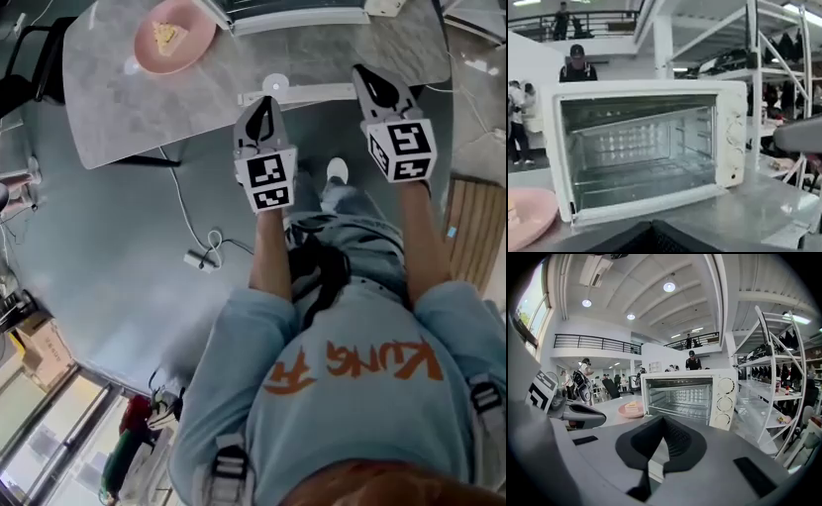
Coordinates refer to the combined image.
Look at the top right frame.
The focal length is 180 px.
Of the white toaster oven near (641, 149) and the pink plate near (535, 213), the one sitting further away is the white toaster oven.
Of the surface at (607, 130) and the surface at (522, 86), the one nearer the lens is the surface at (607, 130).
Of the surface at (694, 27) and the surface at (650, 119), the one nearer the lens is the surface at (650, 119).
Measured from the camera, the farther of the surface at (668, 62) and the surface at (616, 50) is the surface at (616, 50).
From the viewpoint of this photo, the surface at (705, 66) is 1.8 m away.
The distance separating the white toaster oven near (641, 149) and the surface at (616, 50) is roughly 5.0 m.
